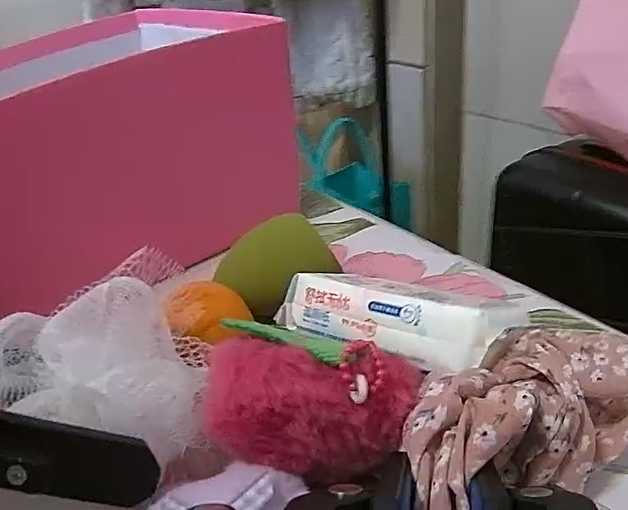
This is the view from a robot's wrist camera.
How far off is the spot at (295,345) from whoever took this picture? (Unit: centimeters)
~15.8 centimeters.
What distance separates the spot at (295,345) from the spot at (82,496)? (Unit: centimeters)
~6.6 centimeters.
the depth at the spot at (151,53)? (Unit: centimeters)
~25.4 centimeters.
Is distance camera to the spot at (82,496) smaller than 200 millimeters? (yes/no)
Yes.
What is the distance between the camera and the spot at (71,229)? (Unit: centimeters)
~26.0 centimeters.
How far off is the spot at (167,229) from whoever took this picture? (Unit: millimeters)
~293 millimeters.
